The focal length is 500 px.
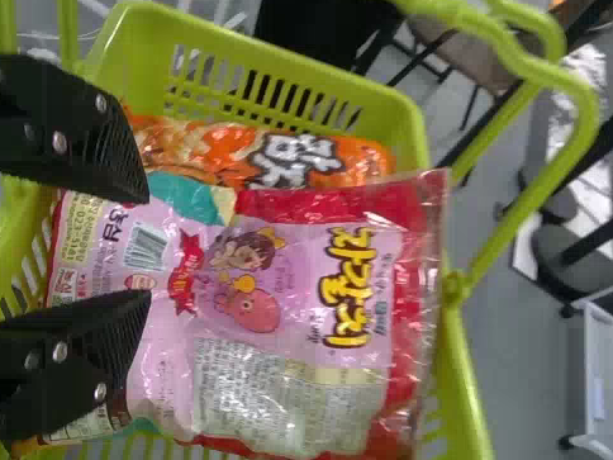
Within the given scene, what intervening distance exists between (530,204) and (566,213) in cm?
204.9

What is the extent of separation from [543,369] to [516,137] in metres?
1.238

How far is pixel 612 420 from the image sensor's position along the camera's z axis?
1.450 metres

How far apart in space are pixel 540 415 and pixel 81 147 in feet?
5.338

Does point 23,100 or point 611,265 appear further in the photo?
point 611,265

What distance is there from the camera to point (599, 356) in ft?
5.270

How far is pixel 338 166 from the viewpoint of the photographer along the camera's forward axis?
0.368 meters

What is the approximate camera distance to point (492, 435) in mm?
1347

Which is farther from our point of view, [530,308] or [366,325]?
[530,308]

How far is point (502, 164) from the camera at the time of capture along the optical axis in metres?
2.194

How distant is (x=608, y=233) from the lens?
178.0 centimetres

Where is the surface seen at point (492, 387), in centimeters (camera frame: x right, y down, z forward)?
(54.9, 46.6, 144.5)

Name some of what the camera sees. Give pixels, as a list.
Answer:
- pink bag (304,287)

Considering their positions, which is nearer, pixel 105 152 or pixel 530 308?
pixel 105 152

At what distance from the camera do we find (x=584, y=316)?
168.7 centimetres

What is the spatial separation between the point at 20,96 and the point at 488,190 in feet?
6.845

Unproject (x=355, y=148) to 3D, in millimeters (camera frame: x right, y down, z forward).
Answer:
(37, -61, 379)

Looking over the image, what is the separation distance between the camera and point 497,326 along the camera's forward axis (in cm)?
160.4
